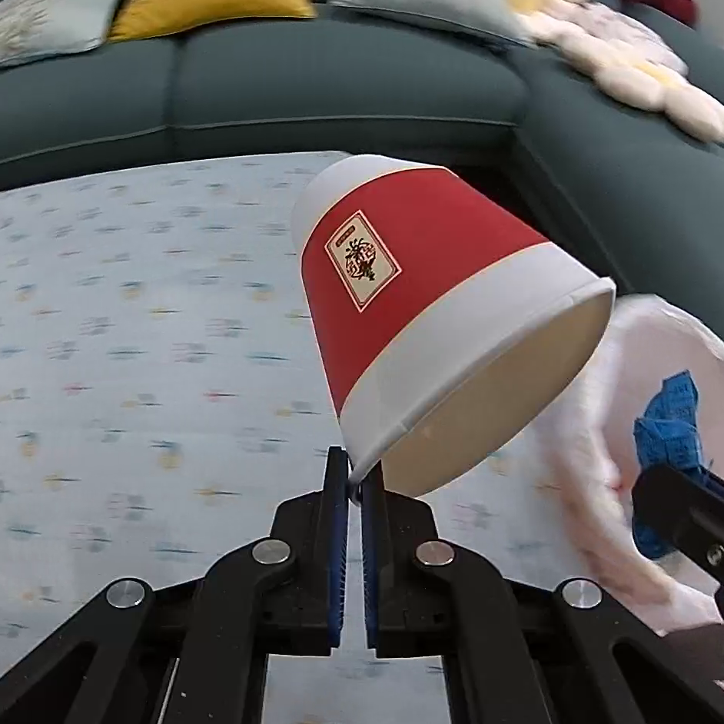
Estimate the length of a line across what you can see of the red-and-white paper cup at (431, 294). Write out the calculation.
Real size ≈ 6.4 cm
Endpoints: (341, 428), (494, 203)
Size in pixels = √((494 − 341)² + (428 − 203)²) = 272 px
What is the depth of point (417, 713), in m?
0.184
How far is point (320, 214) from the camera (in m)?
0.131
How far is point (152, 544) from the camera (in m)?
0.223
